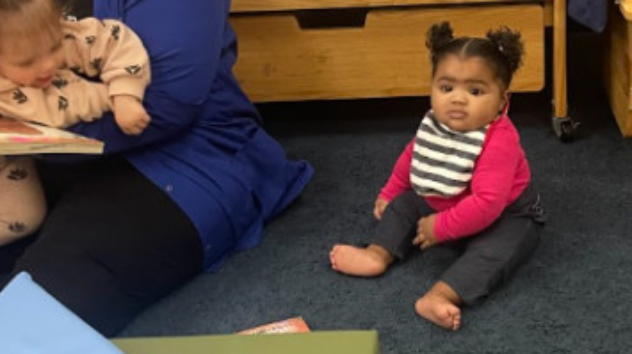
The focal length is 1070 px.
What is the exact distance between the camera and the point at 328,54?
245cm

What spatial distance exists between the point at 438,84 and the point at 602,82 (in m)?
0.98

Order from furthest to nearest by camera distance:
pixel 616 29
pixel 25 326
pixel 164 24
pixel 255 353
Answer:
pixel 616 29 → pixel 164 24 → pixel 255 353 → pixel 25 326

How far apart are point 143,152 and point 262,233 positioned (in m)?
0.34

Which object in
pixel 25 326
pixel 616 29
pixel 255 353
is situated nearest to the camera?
pixel 25 326

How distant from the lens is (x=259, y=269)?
2.08 m

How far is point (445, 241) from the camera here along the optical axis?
201 cm

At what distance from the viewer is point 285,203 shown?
7.40 ft

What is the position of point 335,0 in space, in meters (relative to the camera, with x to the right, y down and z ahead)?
(0.04, -0.39, 2.38)

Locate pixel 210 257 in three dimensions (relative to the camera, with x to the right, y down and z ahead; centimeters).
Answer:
(-19, 15, 205)

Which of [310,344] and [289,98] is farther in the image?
[289,98]

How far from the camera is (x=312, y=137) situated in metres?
2.60

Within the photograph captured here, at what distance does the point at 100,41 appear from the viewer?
1815 mm

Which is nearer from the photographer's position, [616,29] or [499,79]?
[499,79]

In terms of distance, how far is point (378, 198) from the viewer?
2233mm

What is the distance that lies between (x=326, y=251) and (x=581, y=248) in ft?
1.63

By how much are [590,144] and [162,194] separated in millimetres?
1038

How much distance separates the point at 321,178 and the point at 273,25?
365 millimetres

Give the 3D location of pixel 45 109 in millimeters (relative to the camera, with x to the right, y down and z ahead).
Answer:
(-433, -110, 1766)

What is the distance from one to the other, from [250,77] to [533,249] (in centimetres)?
82

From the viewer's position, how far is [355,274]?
204 centimetres

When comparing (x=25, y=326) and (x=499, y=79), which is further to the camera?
(x=499, y=79)

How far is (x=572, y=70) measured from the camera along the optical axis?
2.85 meters
